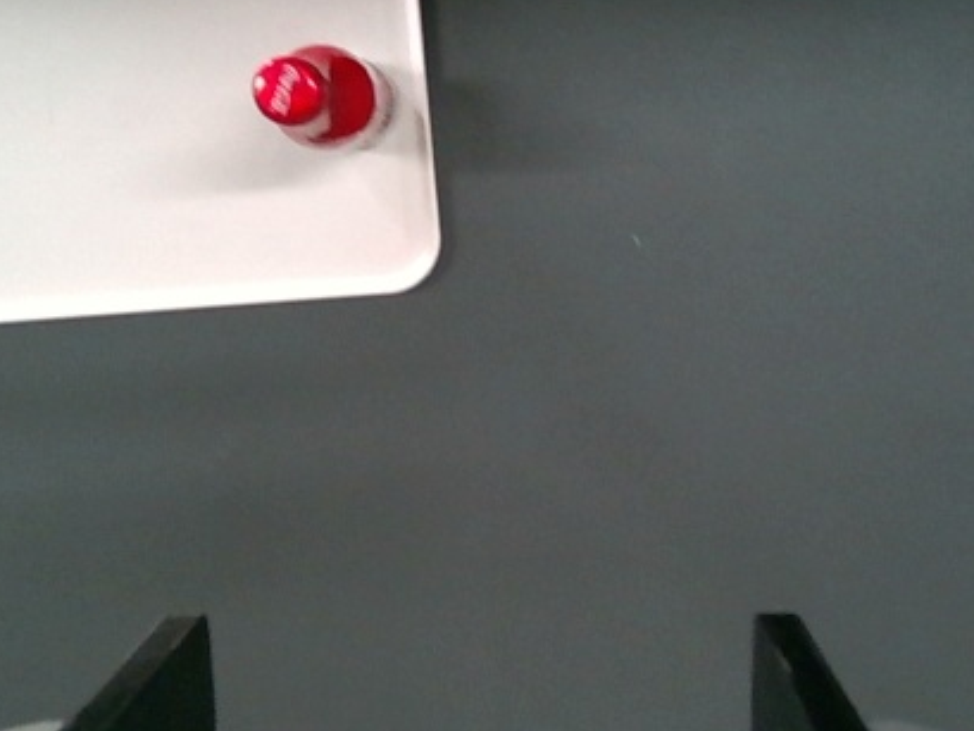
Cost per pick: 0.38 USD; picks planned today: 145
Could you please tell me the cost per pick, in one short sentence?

The cost per pick is 0.38 USD.

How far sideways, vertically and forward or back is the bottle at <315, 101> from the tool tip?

left by 82 mm, then up by 113 mm, then forward by 246 mm

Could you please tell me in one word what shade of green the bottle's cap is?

Red

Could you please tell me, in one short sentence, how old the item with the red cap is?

I can't tell its age from the photo.

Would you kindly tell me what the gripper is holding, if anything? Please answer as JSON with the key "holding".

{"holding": null}

